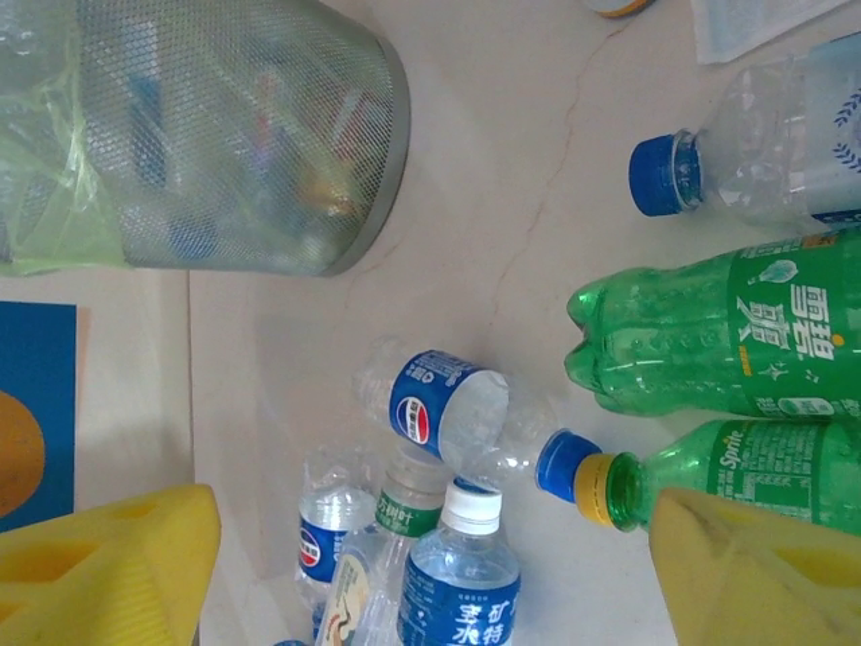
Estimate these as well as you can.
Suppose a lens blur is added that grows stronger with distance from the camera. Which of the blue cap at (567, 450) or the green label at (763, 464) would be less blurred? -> the green label
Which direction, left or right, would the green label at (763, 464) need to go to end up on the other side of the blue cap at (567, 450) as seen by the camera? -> left
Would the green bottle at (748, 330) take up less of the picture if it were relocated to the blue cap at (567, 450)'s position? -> yes
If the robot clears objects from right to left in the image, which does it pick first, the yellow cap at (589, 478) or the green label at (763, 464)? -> the green label
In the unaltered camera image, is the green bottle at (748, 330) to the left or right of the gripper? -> right
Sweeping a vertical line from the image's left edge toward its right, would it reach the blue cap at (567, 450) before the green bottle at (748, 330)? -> yes
